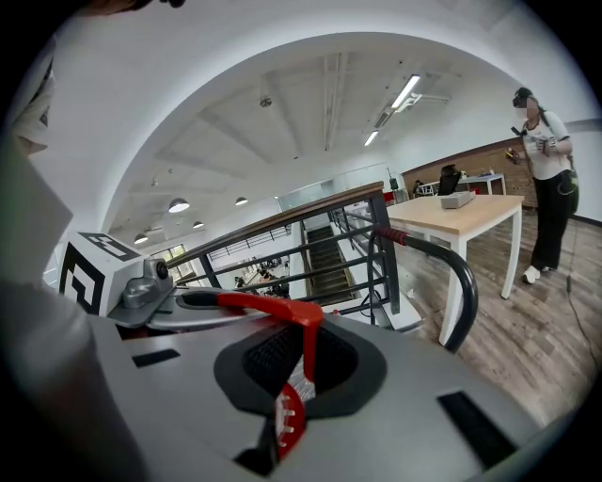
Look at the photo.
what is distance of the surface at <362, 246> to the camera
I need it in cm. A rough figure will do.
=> Roughly 153 centimeters from the viewpoint.
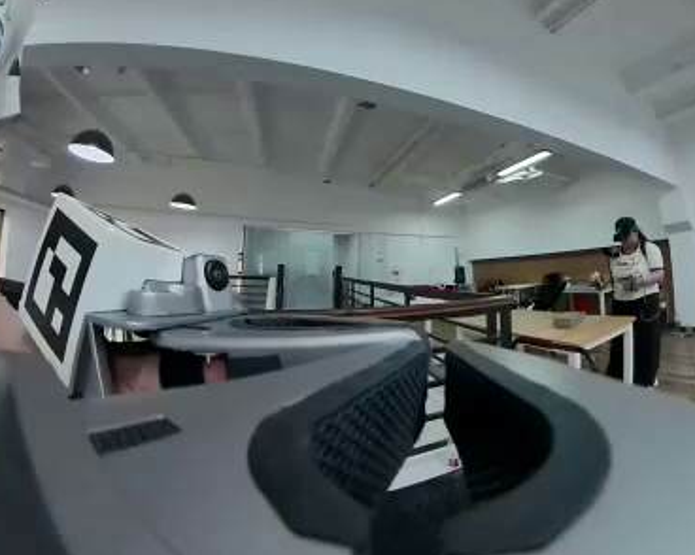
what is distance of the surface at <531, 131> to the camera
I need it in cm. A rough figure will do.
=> Roughly 153 centimeters from the viewpoint.
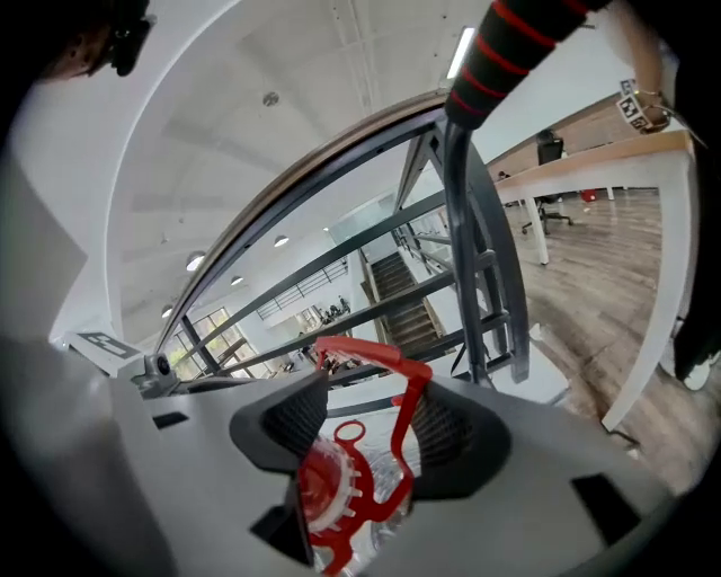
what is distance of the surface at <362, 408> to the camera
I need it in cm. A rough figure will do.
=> Roughly 57 centimeters from the viewpoint.
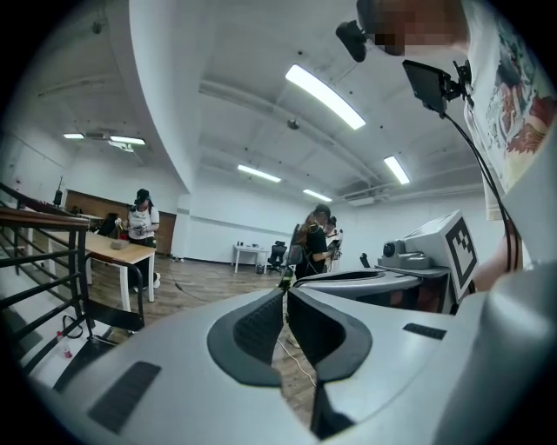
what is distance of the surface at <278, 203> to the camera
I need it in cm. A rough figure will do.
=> Roughly 522 centimeters from the viewpoint.
